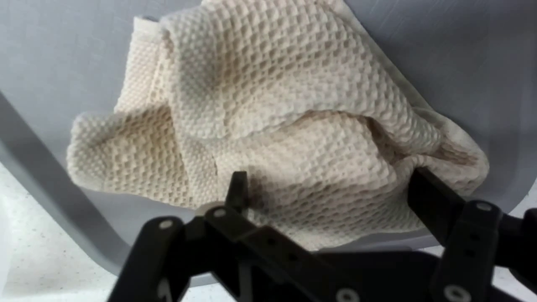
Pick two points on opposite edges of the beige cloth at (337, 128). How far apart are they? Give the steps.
Real size ≈ 19.9 cm
Endpoints: (126, 70), (488, 170)
Size in pixels = √((488 − 126)² + (170 − 70)²) = 376 px
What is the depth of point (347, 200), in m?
0.143
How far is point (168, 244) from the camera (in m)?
0.095
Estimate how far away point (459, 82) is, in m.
0.162
